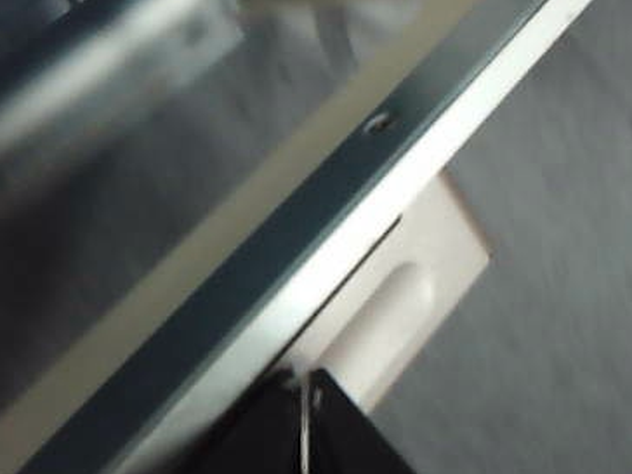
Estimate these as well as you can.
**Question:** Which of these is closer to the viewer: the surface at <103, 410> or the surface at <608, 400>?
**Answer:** Going with the surface at <103, 410>.

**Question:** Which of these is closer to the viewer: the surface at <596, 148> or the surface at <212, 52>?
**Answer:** Going with the surface at <212, 52>.

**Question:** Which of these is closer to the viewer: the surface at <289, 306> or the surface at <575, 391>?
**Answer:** Going with the surface at <289, 306>.

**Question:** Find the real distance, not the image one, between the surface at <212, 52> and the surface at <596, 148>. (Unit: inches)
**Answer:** Straight line: 7.0 in.

